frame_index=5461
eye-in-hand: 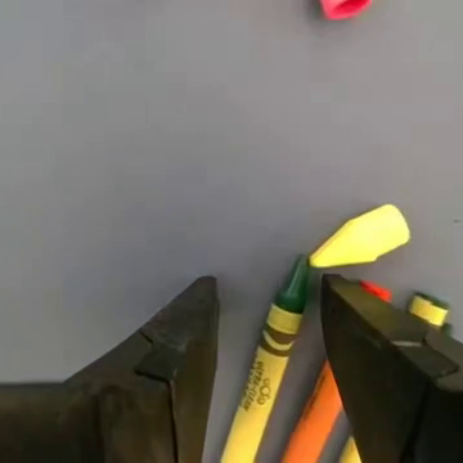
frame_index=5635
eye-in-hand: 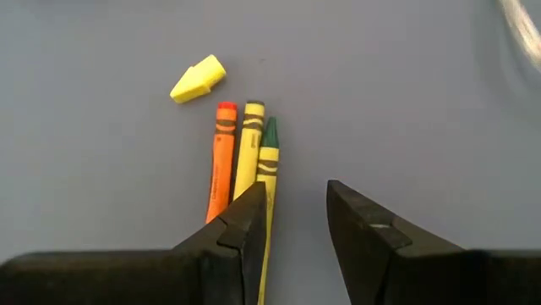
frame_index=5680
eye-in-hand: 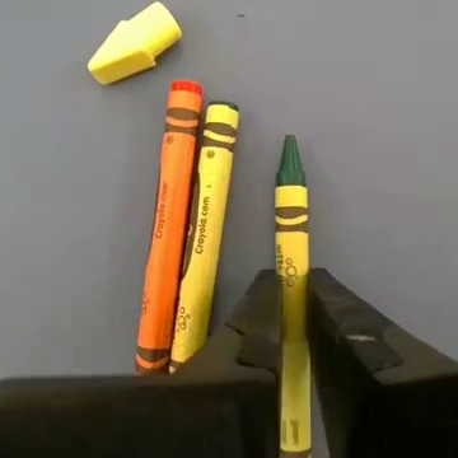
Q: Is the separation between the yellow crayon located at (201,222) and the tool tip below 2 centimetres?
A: No.
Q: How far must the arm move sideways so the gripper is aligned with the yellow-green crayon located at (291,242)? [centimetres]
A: 0.1 centimetres left.
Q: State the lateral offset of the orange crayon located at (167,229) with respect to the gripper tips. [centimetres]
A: 3.2 centimetres left.
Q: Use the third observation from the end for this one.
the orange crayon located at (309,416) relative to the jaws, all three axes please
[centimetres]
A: 1.2 centimetres right / 3.1 centimetres down / 0.7 centimetres back.
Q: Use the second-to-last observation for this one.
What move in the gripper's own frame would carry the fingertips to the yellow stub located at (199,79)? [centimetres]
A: 4.2 centimetres left / 4.2 centimetres up / 2.9 centimetres forward.
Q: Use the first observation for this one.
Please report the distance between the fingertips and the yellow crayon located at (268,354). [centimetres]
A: 1.3 centimetres.
